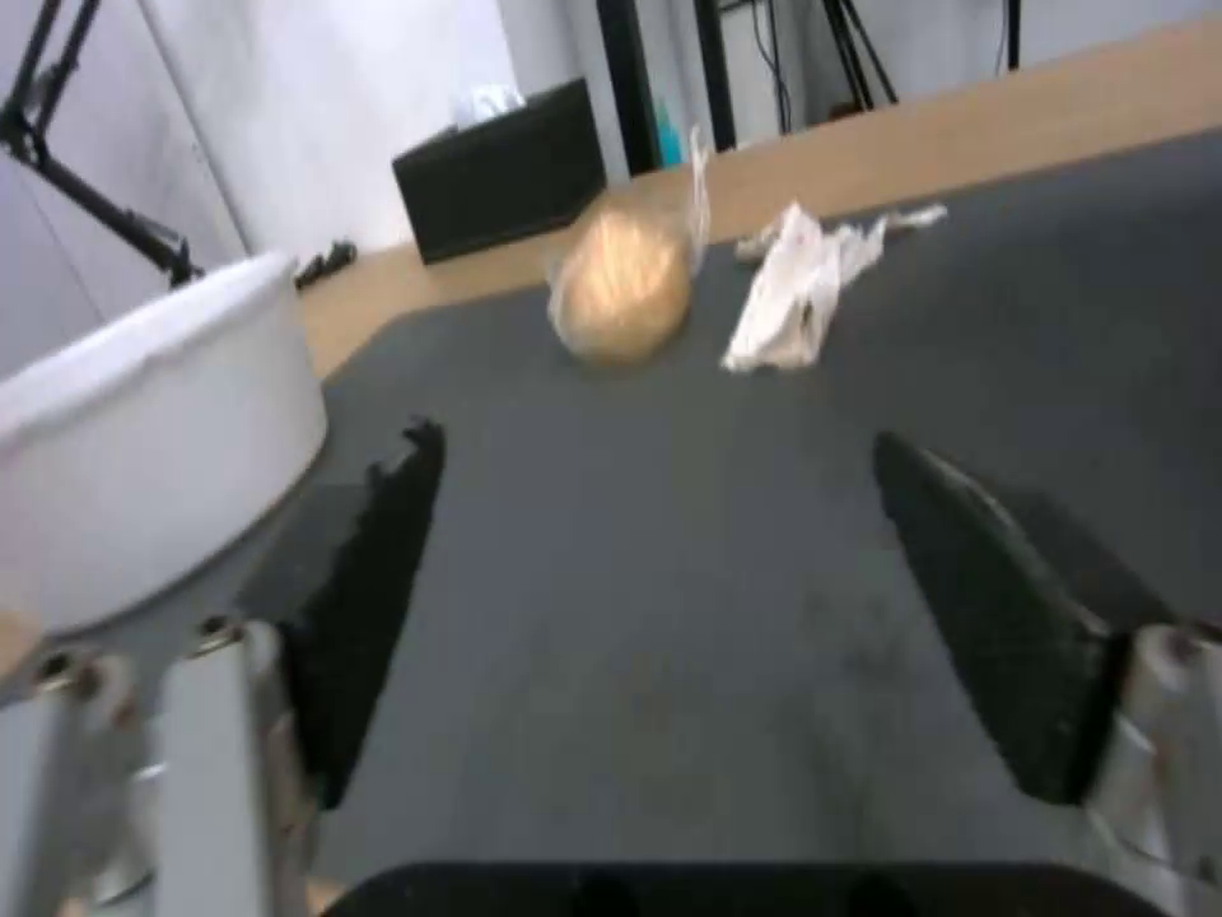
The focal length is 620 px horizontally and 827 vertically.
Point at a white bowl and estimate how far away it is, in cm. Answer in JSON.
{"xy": [140, 420], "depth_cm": 30.8}
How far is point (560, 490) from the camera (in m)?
0.301
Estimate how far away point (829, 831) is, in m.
0.158
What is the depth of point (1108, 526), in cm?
19.4
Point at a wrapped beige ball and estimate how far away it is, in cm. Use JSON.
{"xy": [624, 287], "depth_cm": 36.2}
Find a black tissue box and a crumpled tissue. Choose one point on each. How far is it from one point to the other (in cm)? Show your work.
Black tissue box: at (503, 167), depth ≈ 66.4 cm
Crumpled tissue: at (796, 287), depth ≈ 33.8 cm
Offset across the image ≈ 27.2 cm
Depth offset = 66.4 - 33.8 = 32.6 cm
Straight-line distance = √(offset across the image² + depth offset²) = √(27.2² + 32.6²) = 42.5 cm
